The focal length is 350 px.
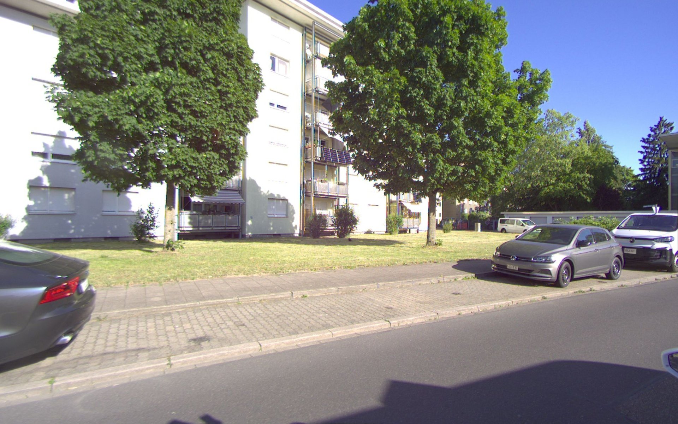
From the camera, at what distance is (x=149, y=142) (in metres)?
9.66

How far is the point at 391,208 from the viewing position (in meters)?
38.1

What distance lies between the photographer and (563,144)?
2004 inches

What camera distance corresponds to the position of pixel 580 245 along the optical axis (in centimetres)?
855

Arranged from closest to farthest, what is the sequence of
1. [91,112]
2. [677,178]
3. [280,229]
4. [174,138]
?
[91,112], [174,138], [280,229], [677,178]

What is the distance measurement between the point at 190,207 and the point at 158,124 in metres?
17.1

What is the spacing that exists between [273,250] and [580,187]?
52047 mm

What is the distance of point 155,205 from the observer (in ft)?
75.2

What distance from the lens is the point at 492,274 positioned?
376 inches

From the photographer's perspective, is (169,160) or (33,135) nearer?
(169,160)

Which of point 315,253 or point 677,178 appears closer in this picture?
point 315,253

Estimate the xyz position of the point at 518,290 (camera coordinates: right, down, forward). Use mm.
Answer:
(3908, 1610, 7663)

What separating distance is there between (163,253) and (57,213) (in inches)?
500

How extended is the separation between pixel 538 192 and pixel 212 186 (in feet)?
168

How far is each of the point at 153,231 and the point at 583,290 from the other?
19.5 m

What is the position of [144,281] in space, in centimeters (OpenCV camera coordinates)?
(-396, 129, 700)

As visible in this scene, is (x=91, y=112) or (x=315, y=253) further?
(x=315, y=253)

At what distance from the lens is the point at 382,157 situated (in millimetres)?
17524

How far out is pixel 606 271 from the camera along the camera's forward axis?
31.0 ft

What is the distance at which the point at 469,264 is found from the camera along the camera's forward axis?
1066 centimetres

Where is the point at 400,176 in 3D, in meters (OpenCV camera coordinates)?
(2.52, -1.57, 14.78)

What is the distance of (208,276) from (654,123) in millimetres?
93750

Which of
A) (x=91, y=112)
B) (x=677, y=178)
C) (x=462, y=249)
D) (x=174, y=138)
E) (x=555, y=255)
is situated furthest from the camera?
(x=677, y=178)
